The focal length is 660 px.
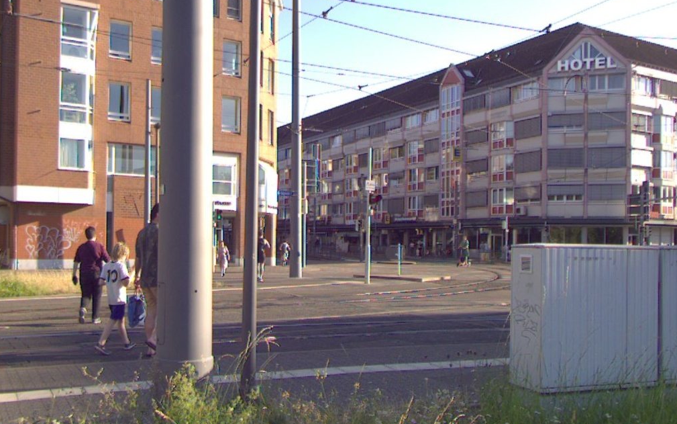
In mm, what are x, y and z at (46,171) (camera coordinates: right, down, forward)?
(-14615, -1978, 31794)

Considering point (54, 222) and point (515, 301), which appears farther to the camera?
point (54, 222)

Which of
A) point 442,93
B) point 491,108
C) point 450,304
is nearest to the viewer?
point 450,304

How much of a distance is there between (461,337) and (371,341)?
1.43 metres

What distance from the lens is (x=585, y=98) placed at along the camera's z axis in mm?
60008

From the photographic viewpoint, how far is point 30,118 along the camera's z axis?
1237 inches

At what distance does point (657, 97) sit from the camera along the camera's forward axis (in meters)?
62.1

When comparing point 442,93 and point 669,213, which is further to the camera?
point 442,93

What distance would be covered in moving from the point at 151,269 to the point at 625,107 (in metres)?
61.1

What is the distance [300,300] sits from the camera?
1484 cm

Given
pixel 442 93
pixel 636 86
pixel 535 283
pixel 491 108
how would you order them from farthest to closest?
pixel 442 93 → pixel 491 108 → pixel 636 86 → pixel 535 283

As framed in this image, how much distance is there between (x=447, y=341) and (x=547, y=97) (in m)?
55.6

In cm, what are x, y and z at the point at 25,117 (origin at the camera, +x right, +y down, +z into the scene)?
(-1544, -446, 3129)

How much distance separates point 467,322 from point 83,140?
88.7ft

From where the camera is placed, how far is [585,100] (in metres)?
60.1

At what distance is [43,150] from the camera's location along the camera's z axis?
31.7 metres

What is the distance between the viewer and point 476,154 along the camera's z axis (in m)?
67.7

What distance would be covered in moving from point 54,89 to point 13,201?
227 inches

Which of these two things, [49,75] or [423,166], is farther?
[423,166]

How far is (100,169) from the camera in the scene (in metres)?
34.3

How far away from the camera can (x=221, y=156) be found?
38179mm

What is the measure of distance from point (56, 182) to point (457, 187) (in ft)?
150

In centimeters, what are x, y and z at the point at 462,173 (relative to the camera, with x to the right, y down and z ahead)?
(1249, -371, 6959)
